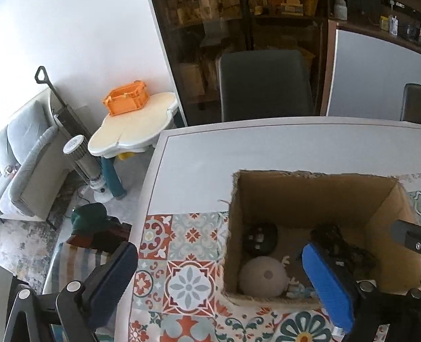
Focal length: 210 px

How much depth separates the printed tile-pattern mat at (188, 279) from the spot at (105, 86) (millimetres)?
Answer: About 1075 mm.
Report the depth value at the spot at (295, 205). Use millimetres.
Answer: Estimated at 270 mm.
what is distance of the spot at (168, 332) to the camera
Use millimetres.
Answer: I'd say 249 mm.
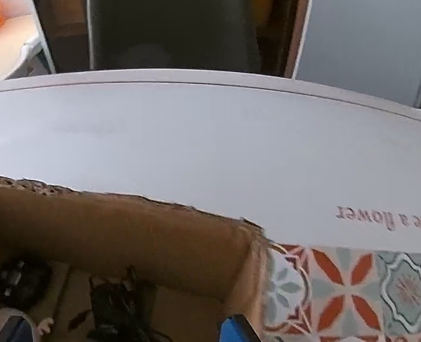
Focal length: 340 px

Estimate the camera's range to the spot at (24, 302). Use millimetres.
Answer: 251 mm, roughly.
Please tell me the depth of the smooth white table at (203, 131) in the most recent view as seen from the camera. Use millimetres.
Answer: Approximately 445 mm.
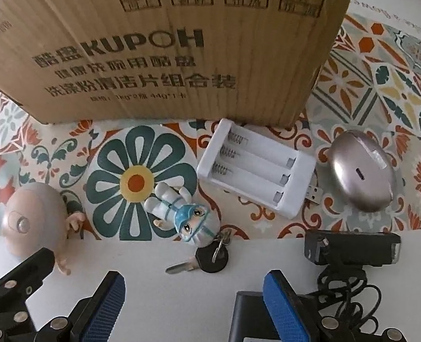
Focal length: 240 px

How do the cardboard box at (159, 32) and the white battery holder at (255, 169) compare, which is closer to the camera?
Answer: the cardboard box
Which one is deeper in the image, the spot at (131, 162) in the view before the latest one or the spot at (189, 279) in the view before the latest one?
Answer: The spot at (131, 162) in the view before the latest one is deeper.
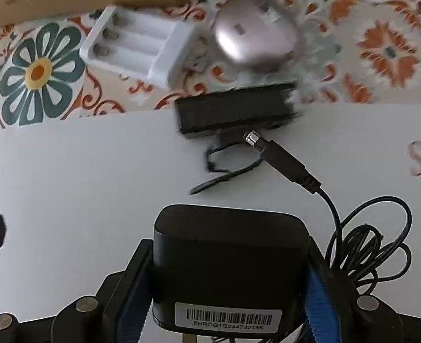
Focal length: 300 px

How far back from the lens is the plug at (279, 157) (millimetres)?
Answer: I'd say 117 mm.
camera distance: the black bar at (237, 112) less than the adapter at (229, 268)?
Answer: no
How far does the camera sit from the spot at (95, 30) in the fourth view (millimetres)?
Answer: The camera is 188 mm from the spot at (95, 30) in the fourth view.
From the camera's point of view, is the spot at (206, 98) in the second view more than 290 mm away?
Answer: yes
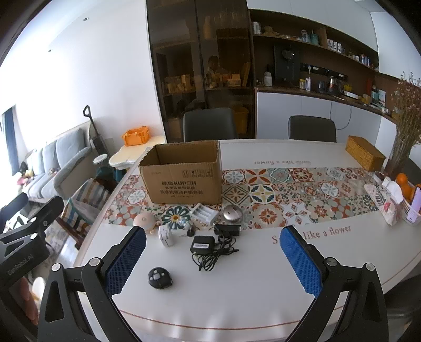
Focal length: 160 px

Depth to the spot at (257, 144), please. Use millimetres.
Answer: 821 mm, roughly.
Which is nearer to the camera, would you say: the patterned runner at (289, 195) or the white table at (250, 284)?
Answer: The white table is nearer the lens.
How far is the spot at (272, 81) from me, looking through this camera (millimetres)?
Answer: 1266 mm from the camera.
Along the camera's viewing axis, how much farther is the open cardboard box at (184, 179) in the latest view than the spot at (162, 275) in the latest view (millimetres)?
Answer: Roughly 141 mm.
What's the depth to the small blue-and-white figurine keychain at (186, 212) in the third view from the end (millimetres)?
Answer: I'd estimate 142 mm.
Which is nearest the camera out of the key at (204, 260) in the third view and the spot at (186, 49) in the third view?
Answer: The spot at (186, 49) in the third view is closer to the camera.
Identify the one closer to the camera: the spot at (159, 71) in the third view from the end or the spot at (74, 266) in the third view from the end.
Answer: I'd say the spot at (159, 71) in the third view from the end.
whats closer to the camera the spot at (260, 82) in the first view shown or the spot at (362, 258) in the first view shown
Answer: The spot at (362, 258) in the first view shown is the nearer one.
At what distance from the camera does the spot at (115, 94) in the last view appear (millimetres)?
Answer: 1487 mm.
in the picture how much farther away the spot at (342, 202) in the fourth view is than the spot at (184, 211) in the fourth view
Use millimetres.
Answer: 69 mm, approximately.
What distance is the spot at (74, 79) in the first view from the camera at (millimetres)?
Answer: About 1313 mm from the camera.
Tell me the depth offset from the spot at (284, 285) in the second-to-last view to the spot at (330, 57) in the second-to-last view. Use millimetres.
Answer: 93 mm, approximately.
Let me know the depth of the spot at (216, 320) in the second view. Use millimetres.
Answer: 282 mm from the camera.
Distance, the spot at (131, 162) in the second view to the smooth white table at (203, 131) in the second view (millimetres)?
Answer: Roughly 105 mm in a straight line.
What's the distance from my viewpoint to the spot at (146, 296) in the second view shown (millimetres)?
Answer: 285 mm.
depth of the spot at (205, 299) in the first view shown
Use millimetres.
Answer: It's 281 mm away.
